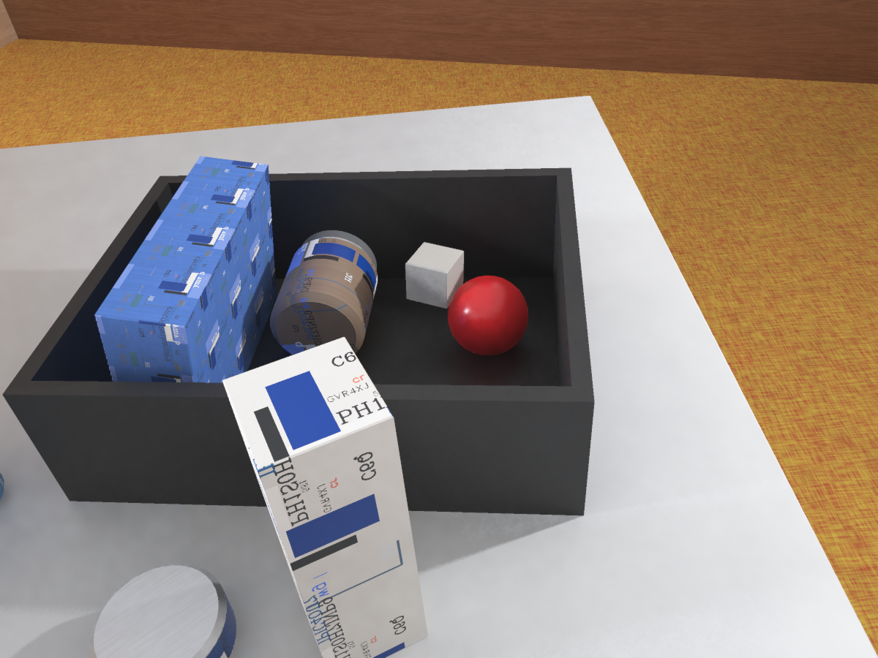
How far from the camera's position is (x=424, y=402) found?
490 mm

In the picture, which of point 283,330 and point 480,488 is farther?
point 283,330

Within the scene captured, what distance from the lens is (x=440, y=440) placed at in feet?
1.683

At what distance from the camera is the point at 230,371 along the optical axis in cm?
63.8

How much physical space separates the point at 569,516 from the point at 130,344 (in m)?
0.335

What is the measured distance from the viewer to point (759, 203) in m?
2.438

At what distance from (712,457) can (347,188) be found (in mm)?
402

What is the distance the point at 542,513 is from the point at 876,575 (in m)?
1.209

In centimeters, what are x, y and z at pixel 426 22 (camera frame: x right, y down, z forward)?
(-5.8, -139.3, 343.6)

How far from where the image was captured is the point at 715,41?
10.228 feet

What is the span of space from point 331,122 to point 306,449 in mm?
829

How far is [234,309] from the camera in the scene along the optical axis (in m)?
0.625

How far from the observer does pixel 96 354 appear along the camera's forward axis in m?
0.611

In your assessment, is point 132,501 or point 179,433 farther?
point 132,501

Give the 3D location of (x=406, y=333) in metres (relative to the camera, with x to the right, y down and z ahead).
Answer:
(-0.031, 0.004, 0.720)

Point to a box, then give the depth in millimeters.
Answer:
(196, 281), 545 millimeters

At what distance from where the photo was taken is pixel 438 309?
0.743 meters
